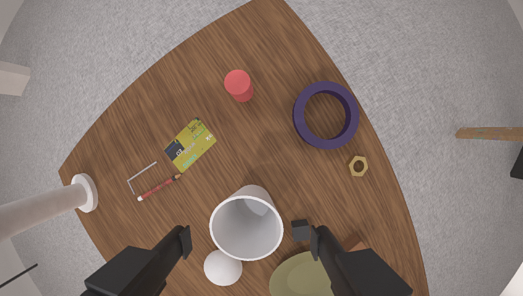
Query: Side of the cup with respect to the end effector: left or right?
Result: left
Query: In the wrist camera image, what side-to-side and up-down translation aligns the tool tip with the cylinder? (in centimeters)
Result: left: 2.2 cm, then up: 14.5 cm
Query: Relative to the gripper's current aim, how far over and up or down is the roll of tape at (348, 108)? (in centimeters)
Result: right: 14.5 cm, then up: 12.3 cm
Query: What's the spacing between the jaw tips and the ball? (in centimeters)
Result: approx. 19.4 cm
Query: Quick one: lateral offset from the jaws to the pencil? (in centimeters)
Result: left: 17.3 cm
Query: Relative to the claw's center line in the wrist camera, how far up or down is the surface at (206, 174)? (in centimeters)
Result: up: 1.6 cm
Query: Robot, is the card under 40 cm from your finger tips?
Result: yep
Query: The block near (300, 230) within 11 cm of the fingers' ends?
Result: nope
